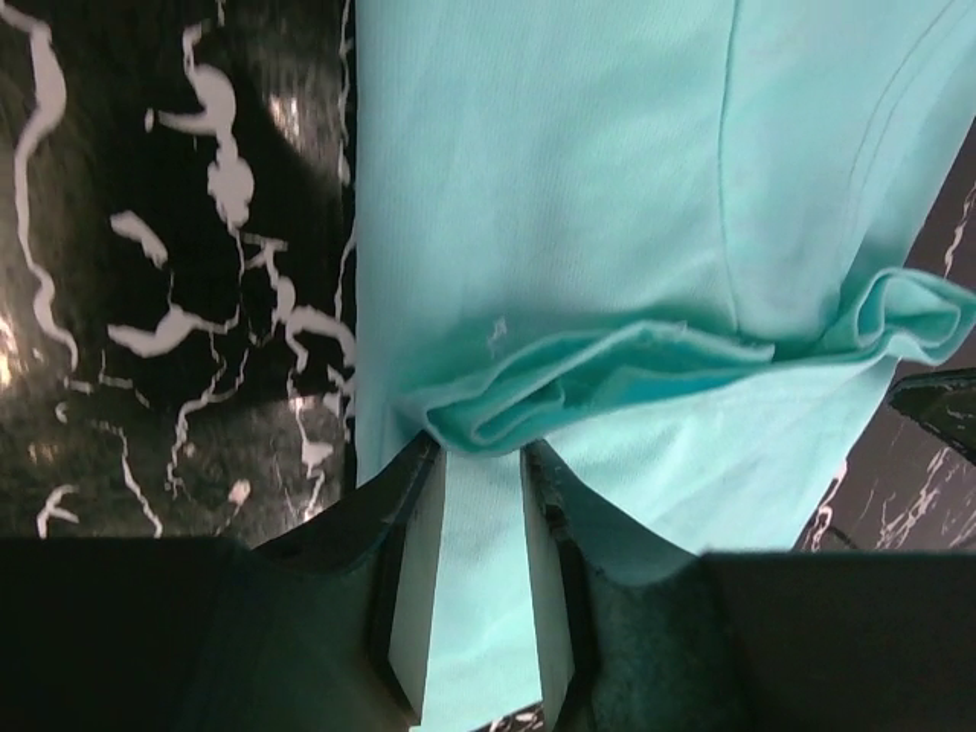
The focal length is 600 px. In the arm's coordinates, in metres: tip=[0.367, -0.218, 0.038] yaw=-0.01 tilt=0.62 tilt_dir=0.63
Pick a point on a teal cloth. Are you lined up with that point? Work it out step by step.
Teal cloth: at (642, 214)
Spot straight below the gripper: (482, 448)
Gap right in the image ~ 0.056 m
Gap up in the image ~ 0.049 m
Image right, in the arm's axes = (cos(yaw), sin(yaw)) = (cos(-0.01), sin(-0.01)) = (1.000, -0.010)
Image up, in the arm's axes = (-sin(yaw), cos(yaw)) = (0.010, 1.000)
Move = gap right * image right + gap up * image up = 0.056 * (1.000, -0.010) + 0.049 * (0.010, 1.000) = (0.056, 0.048) m
New position = tip + move = (0.367, -0.218) + (0.056, 0.048) = (0.423, -0.170) m
Length of the move = sqrt(0.056**2 + 0.048**2) = 0.074 m
Lined up (within 0.02 m)? 0.074 >= 0.02, so no
